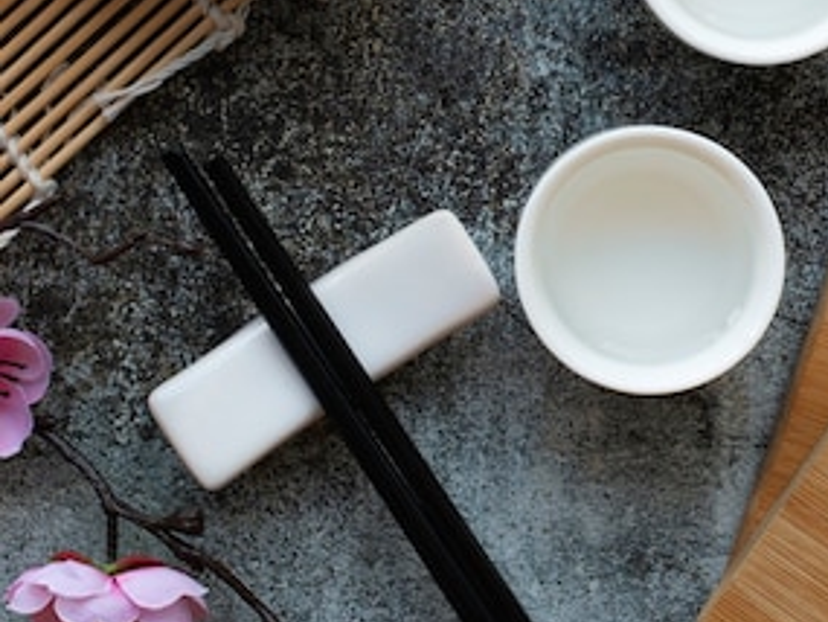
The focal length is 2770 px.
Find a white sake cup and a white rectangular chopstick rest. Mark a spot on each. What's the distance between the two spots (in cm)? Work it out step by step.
White sake cup: pixel (649, 260), depth: about 51.7 cm
White rectangular chopstick rest: pixel (364, 315), depth: about 51.4 cm
Difference in the image plane: about 5.4 cm
Depth difference = 51.7 - 51.4 = 0.3 cm
Straight-line distance = sqrt(difference in the image plane^2 + depth difference^2) = sqrt(5.4^2 + 0.3^2) = 5.4 cm
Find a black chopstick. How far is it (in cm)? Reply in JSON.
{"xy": [480, 591], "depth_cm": 50.8}
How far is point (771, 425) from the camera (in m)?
0.53
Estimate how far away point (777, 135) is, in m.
0.54
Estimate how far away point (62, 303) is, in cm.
53.0
